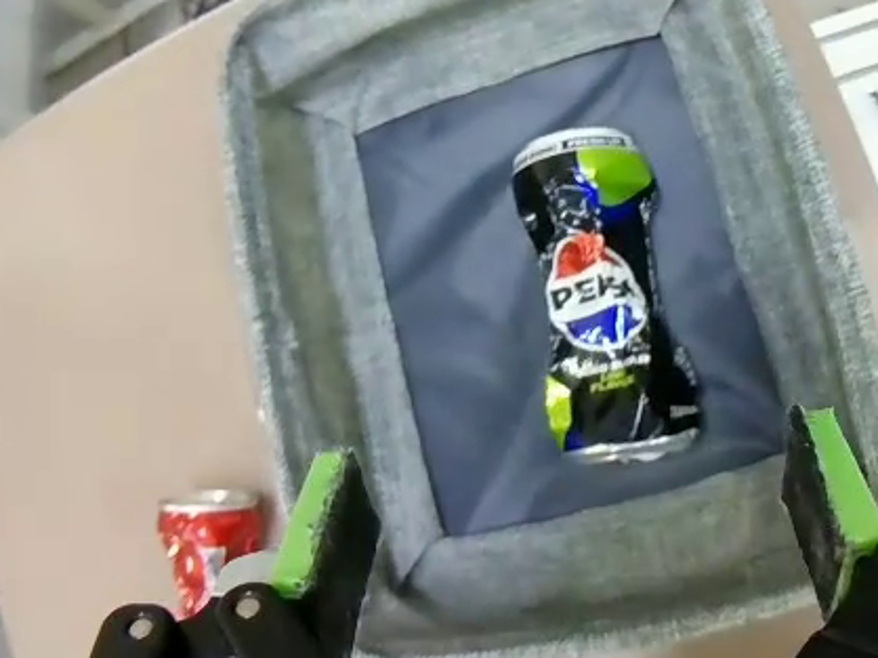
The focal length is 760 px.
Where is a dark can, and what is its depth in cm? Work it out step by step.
Pixel: (620, 389)
Edge pixels: (577, 128), (632, 458)
Span in pixels = √((632 - 577)² + (458 - 128)²) = 335 px
Physical span ≈ 12.9 cm
Distance from the camera = focal length × physical span / span in pixels = 760 × 12.9 / 335 = 29.3 cm
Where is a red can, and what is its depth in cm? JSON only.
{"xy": [211, 526], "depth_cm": 31.6}
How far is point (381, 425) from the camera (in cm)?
34.2
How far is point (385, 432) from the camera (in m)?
0.341
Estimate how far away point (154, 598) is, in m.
0.363
